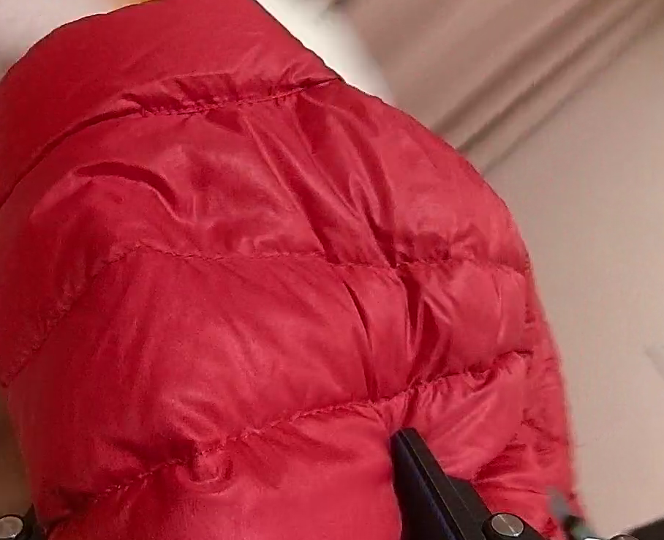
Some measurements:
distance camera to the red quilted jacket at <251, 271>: 9.0 cm.
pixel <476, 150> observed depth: 152.5 cm.
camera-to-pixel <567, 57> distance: 134.9 cm.
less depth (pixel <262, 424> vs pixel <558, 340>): Pixel <262, 424>.
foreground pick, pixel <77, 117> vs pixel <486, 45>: Pixel <77, 117>.
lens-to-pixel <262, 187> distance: 10.0 cm.
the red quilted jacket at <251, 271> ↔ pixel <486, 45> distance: 149.2 cm.
